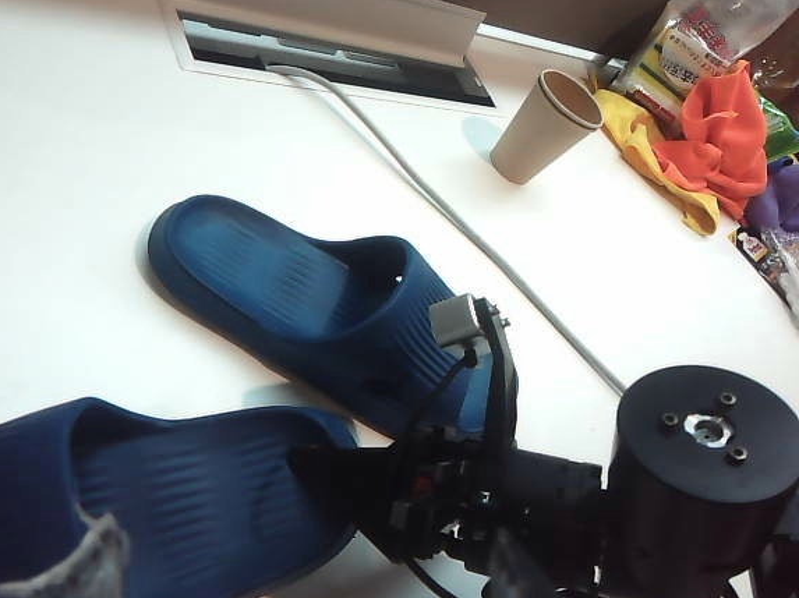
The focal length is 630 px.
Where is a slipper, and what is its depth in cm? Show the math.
Pixel: (332, 312)
Opposite edges: (175, 205), (447, 369)
Apparent size = √((447 − 175)² + (369 − 205)²) = 318 px
Physical size ≈ 20.6 cm
Distance = focal length × physical size ÷ apparent size = 630 × 20.6 ÷ 318 = 40.8 cm
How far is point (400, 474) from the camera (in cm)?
30.6
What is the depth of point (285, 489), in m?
0.340
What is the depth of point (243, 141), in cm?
51.8
